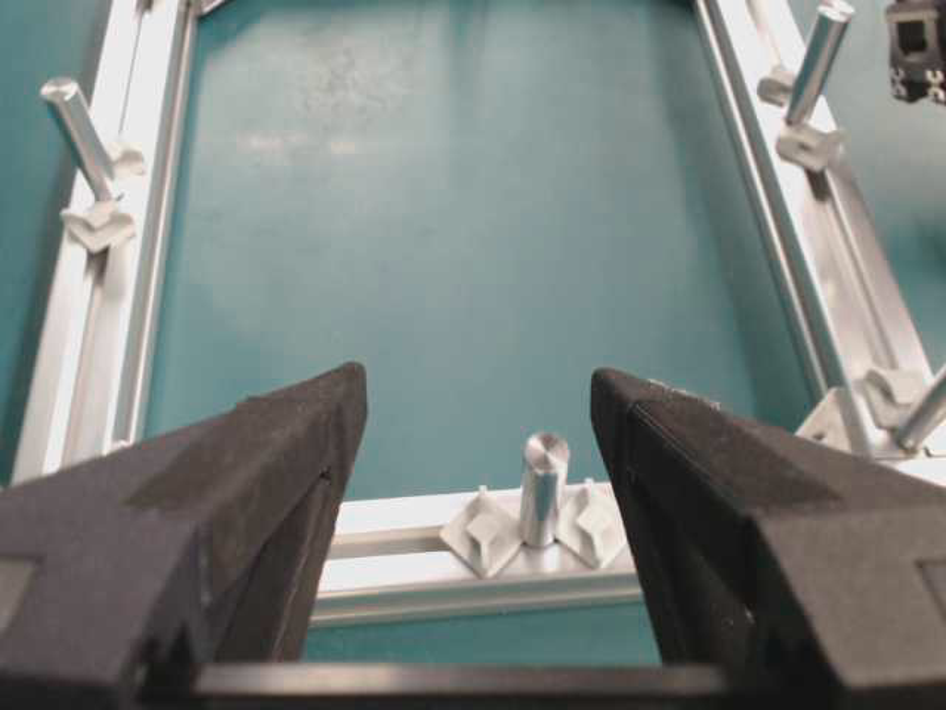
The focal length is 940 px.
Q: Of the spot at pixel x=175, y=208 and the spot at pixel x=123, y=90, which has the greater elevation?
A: the spot at pixel x=123, y=90
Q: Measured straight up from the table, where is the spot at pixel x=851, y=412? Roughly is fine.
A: about 25mm
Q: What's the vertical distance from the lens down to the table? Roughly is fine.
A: about 295mm
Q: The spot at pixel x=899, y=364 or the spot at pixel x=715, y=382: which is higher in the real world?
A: the spot at pixel x=899, y=364
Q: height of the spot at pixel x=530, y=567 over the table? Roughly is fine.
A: about 29mm
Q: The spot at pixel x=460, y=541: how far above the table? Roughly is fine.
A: about 31mm
